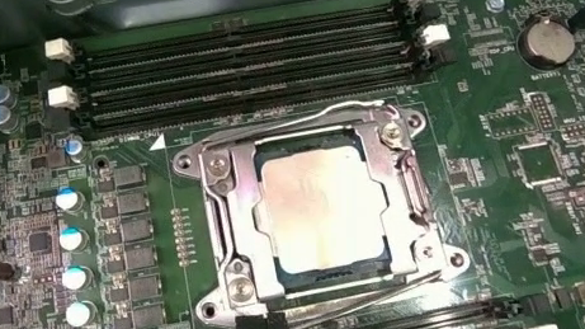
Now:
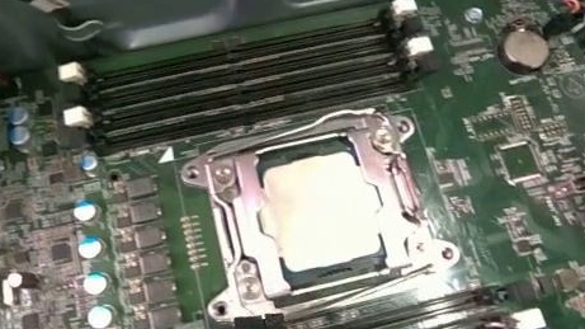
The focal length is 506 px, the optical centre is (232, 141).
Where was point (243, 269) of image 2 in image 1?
[234, 269]
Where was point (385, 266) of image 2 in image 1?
[389, 271]
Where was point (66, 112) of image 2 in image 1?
[51, 92]
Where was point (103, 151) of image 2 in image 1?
[90, 136]
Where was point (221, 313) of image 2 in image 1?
[209, 314]
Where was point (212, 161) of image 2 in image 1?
[206, 151]
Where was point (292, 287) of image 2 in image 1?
[287, 290]
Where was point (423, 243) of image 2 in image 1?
[431, 247]
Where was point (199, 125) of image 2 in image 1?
[195, 111]
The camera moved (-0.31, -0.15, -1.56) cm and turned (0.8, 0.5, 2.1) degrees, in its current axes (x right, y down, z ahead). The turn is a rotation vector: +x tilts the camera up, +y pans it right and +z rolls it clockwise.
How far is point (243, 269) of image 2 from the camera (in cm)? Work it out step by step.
Same point in image 1: (234, 269)
Lens distortion: small
Without the rotation = (234, 269) rotated by (-0.8, -0.5, -2.1) degrees = (234, 276)
Shift in x = 234 - 243 = -9 px, too small to triangulate
Depth ~ 19.8 cm
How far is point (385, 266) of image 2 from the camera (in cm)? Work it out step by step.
Same point in image 1: (389, 271)
Lens distortion: small
Without the rotation = (389, 271) rotated by (-0.8, -0.5, -2.1) degrees = (390, 272)
Shift in y = 272 - 266 = 6 px, too small to triangulate
Depth ~ 19.7 cm
